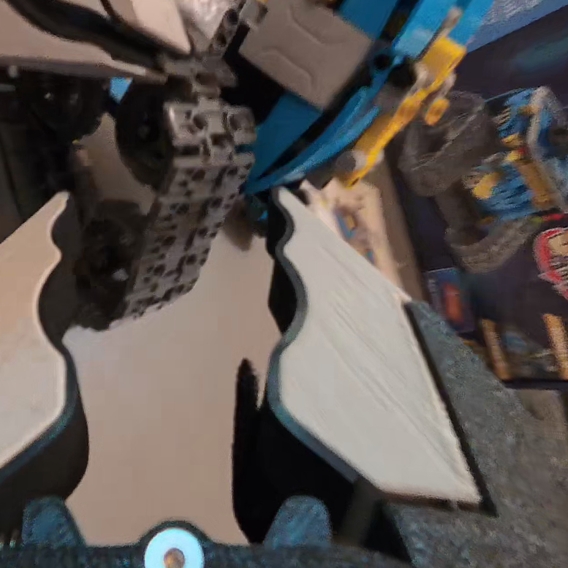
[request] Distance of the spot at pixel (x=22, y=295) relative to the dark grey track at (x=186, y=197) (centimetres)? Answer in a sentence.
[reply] The dark grey track at (x=186, y=197) and the spot at pixel (x=22, y=295) are 6.3 centimetres apart.
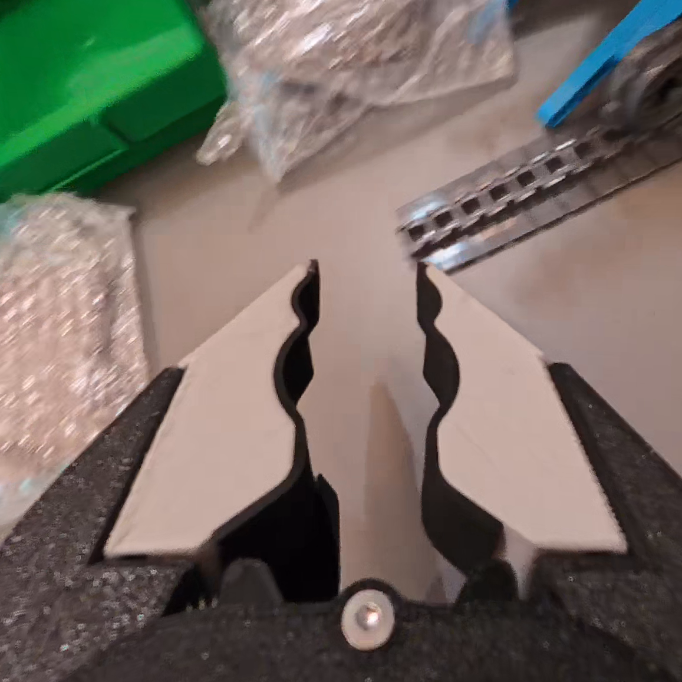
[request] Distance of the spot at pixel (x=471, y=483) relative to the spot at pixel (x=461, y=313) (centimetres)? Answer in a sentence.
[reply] The spot at pixel (x=461, y=313) and the spot at pixel (x=471, y=483) are 4.7 centimetres apart.
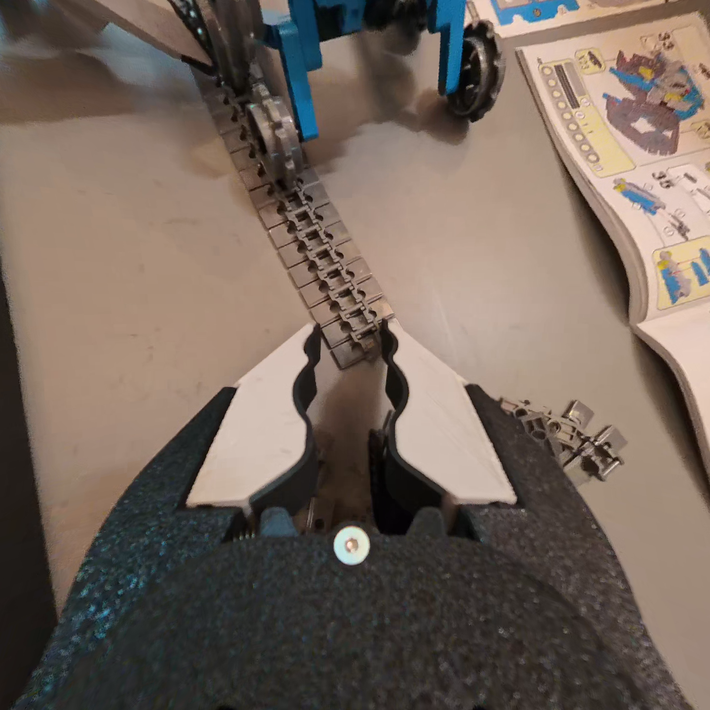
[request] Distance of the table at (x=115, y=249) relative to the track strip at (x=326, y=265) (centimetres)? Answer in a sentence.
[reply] The track strip at (x=326, y=265) and the table at (x=115, y=249) are 11.0 centimetres apart.
